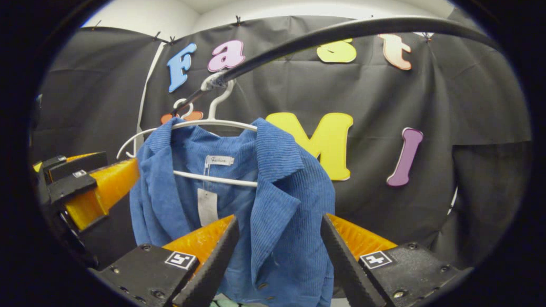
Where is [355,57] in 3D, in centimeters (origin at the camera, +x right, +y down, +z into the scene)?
(39.5, -53.1, 62.1)

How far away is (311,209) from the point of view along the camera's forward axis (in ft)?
0.670

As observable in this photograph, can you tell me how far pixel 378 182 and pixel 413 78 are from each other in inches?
25.05

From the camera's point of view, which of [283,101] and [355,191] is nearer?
[355,191]

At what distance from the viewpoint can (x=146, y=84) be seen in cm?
82.9

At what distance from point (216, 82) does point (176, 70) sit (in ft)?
2.942

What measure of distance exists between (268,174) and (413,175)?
0.704 metres

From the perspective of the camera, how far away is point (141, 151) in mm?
255

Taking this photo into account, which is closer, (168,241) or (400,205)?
(168,241)

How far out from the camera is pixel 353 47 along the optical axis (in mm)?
619

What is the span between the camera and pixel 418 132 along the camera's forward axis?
530 mm

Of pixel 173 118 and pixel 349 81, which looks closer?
pixel 173 118

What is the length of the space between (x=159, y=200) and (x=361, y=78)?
84.7 centimetres

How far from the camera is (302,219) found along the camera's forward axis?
20.3 centimetres

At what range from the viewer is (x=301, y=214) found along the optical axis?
20.5 cm

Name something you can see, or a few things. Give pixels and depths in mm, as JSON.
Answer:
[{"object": "rail", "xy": [336, 31], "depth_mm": 92}]

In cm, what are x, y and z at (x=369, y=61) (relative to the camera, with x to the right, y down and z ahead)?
(46.6, -50.9, 60.6)

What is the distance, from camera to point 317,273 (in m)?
0.197
